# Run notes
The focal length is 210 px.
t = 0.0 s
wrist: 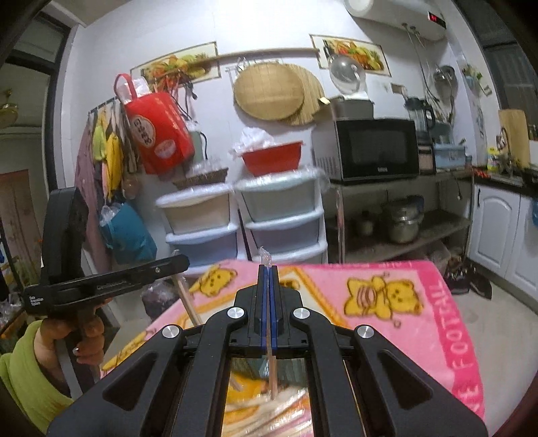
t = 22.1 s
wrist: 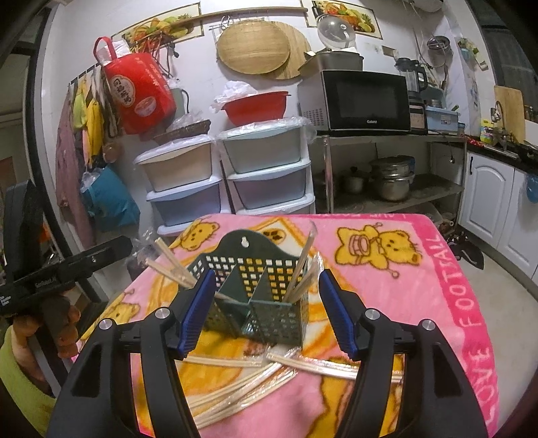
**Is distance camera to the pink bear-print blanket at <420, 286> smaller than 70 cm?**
Yes.

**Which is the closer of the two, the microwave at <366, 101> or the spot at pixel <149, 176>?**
The microwave at <366, 101>.

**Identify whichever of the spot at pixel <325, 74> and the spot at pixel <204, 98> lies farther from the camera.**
The spot at pixel <204, 98>.

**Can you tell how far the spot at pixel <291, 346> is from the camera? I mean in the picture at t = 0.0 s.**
~6.7 cm.

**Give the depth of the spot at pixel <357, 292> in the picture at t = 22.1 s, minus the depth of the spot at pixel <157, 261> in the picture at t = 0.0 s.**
15.5 cm.

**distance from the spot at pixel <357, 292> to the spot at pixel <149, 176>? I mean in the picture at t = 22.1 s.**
~84.5 cm.

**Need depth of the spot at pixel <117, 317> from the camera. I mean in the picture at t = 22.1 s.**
~34.6 cm.

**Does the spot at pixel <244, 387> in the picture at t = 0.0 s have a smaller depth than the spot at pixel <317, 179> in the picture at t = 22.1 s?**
Yes.

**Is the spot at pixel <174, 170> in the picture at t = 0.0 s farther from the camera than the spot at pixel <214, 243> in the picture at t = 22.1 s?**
Yes.

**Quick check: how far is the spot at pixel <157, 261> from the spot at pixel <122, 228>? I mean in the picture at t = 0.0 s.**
~93.9 cm.

